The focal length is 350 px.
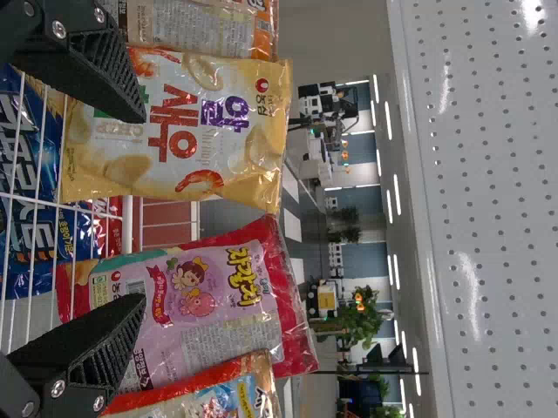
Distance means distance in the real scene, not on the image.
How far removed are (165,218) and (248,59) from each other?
0.709 ft

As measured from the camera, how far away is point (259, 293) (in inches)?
14.30

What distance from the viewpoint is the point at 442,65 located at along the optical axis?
1.242ft

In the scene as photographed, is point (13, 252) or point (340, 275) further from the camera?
point (340, 275)

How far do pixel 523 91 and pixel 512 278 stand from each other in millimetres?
196

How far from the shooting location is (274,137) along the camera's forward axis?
1.262 ft

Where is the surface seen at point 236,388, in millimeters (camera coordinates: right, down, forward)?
(-45, 179, 336)

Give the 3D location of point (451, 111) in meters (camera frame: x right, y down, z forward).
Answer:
(0.182, -0.104, 0.369)

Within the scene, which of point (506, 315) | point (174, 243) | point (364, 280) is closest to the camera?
point (506, 315)

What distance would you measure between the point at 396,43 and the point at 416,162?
144 millimetres

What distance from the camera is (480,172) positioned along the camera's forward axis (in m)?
0.35

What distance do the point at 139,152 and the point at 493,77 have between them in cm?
38.2

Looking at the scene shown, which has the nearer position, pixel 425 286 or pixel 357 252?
pixel 425 286

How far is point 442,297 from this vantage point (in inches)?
13.41

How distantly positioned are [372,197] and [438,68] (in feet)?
23.17

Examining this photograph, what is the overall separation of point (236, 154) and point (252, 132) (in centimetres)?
3.1

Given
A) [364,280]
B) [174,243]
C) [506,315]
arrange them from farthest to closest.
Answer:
[364,280], [174,243], [506,315]

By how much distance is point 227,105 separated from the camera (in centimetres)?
37.2

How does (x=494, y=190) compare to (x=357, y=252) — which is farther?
(x=357, y=252)

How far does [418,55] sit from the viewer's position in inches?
15.19

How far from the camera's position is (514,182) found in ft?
1.14

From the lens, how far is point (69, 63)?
108mm

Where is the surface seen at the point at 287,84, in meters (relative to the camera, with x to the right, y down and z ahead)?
(0.005, -0.145, 0.405)
